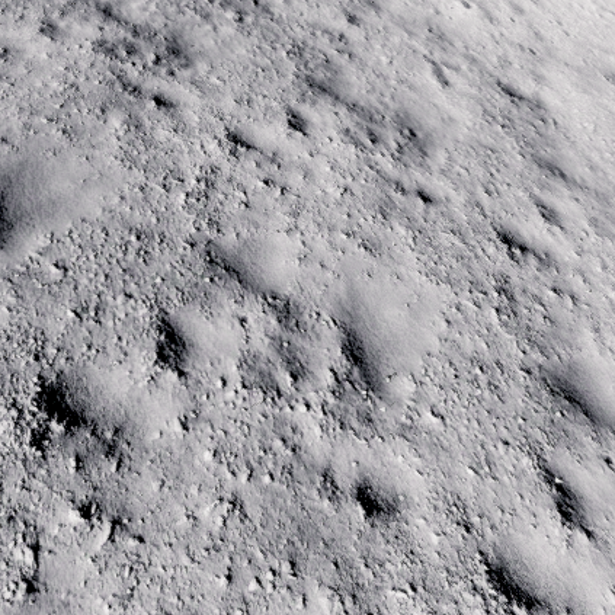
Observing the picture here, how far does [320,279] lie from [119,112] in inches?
146

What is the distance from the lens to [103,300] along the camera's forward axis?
4.67m

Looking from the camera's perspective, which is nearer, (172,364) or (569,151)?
(172,364)

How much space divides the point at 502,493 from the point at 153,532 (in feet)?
10.3

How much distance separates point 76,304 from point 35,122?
283 cm

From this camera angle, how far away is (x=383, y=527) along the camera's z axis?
4266 mm

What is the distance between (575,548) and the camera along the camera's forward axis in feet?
15.0

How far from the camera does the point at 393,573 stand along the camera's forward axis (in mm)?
4107

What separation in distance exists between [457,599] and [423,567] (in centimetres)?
34

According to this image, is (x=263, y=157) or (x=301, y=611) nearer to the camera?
(x=301, y=611)

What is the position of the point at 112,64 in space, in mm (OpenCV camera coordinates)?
(-2982, -3727, 6703)

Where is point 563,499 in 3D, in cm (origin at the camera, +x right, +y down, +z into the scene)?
(249, 183, 480)

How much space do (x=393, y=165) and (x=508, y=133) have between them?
2.73 meters

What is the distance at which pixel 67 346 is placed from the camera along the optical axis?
4.33 meters

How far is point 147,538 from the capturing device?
377cm

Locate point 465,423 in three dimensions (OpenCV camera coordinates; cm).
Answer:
(162, 115, 494)

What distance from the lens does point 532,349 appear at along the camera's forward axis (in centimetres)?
565

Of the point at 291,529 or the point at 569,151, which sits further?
the point at 569,151

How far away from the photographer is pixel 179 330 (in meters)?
4.72

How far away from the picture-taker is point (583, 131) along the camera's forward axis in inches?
334

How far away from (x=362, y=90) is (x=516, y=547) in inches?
271

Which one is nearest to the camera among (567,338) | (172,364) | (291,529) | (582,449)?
(291,529)

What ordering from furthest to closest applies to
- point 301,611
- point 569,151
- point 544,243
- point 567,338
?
point 569,151 → point 544,243 → point 567,338 → point 301,611
